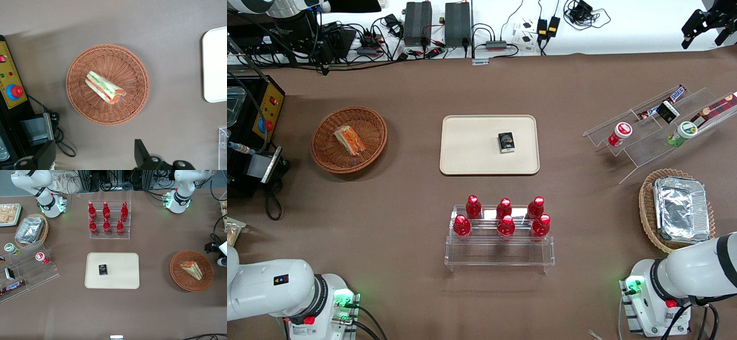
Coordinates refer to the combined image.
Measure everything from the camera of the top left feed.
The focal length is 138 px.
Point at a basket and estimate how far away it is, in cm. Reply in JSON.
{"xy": [81, 102], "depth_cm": 52.3}
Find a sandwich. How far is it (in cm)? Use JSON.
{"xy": [105, 87], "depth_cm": 42.8}
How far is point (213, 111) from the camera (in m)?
0.54
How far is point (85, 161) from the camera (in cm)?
62.6
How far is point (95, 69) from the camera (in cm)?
50.4
